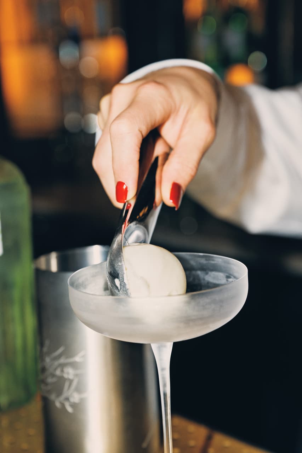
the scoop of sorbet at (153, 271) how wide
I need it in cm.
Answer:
Maybe 3.9 cm.
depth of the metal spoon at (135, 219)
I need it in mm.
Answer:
I'd estimate 448 mm.
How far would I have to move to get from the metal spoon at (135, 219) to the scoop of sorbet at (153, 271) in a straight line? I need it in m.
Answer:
It's about 0.036 m.
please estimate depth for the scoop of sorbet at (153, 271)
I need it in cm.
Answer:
Looks like 42.9 cm.
